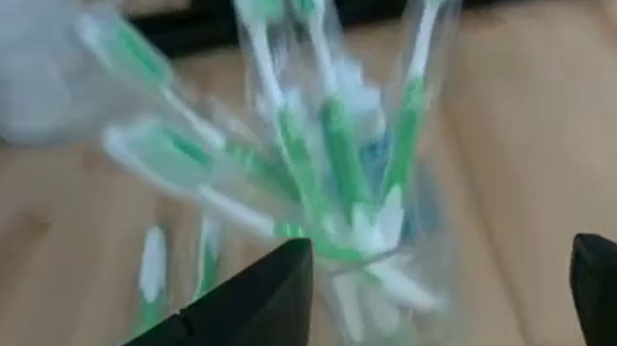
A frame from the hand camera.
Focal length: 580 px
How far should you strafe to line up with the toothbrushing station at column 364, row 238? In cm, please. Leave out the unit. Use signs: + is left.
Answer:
2.4
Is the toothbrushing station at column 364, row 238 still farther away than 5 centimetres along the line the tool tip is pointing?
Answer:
Yes.
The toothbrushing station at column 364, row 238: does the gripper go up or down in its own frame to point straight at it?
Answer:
down
